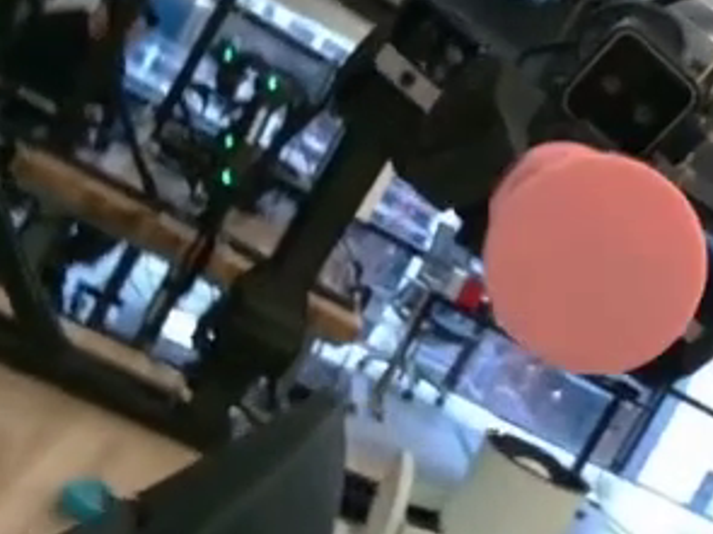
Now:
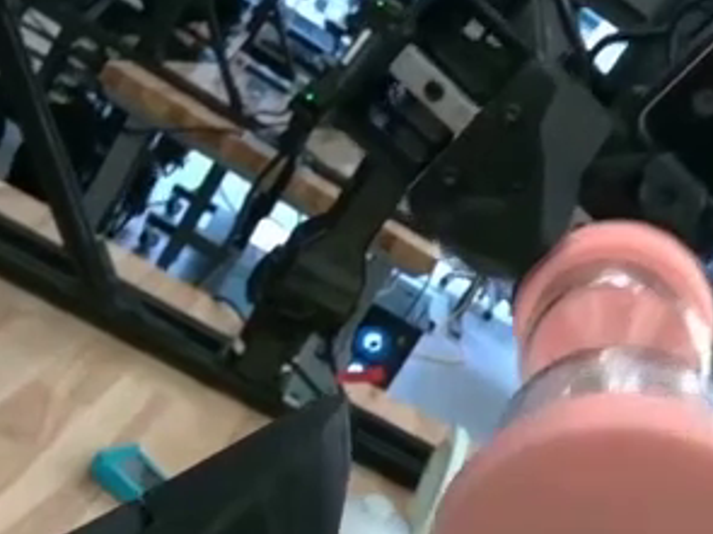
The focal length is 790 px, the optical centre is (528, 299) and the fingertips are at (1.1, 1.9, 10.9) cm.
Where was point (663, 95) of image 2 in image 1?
[579, 78]
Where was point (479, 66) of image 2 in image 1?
[439, 61]
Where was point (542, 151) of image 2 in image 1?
[497, 106]
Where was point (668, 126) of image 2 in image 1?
[583, 103]
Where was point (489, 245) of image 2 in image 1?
[461, 179]
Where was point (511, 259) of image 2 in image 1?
[480, 183]
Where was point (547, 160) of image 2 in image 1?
[502, 112]
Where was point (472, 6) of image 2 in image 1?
[434, 12]
